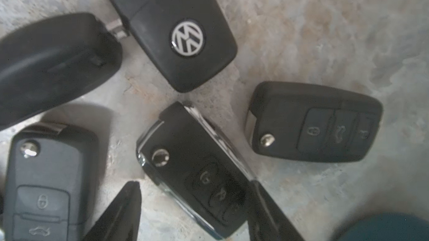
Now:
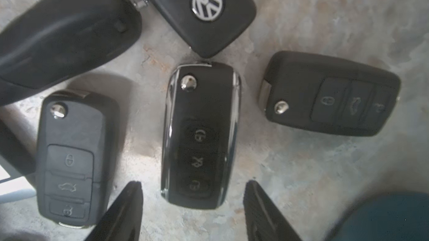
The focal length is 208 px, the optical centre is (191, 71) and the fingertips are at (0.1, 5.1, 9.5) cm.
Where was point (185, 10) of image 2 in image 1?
[164, 44]
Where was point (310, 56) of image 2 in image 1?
[294, 86]
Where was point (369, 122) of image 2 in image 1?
[354, 149]
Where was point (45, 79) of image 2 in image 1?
[15, 115]
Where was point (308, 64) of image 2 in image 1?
[292, 95]
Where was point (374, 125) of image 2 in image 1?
[359, 151]
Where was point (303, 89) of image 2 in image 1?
[288, 121]
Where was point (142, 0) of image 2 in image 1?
[122, 31]
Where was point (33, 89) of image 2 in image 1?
[0, 125]
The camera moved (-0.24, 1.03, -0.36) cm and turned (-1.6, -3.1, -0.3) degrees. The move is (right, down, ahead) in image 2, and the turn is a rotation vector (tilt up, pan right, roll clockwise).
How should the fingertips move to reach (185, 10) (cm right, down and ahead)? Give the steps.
In image 1: (164, 44)
Lens distortion: small, but non-square pixels can throw off triangulation
Depth ≈ 8.5 cm
Right of the camera ≈ -0.3 cm
Down from the camera ≈ -2.3 cm
From the fingertips = (right, down, depth) − fingertips = (-0.3, -2.3, 8.5) − (0.1, 5.1, 9.5) = (-0.4, -7.4, -1.0) cm
Between the fingers? no
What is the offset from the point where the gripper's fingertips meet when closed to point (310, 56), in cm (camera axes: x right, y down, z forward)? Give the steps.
In image 1: (294, 86)
Lens distortion: small
With the camera's turn undone = (294, 86) rotated by (1.6, 3.1, 0.3) degrees = (308, 81)
Parallax in y = 81 − 56 = 25 px
Pixels from centre = 81 − 71 = 10 px
Depth = (focal length × move down − pixels from centre × move ahead) / parallax = (208 × 1.03 − 10 × (-0.36)) / 25 = (214.24 − (-3.6)) / 25 = 217.84 / 25 = 8.7 cm
Right of the camera = (x − centre x) × depth / focal length = (310 − 191) × 8.7 / 208 = 5.0 cm
Down from the camera = (y − centre y) × depth / focal length = (56 − 71) × 8.7 / 208 = -0.6 cm
From the fingertips = (right, down, depth) − fingertips = (5.0, -0.6, 8.7) − (0.1, 5.1, 9.5) = (4.9, -5.7, -0.8) cm
Between the fingers? no
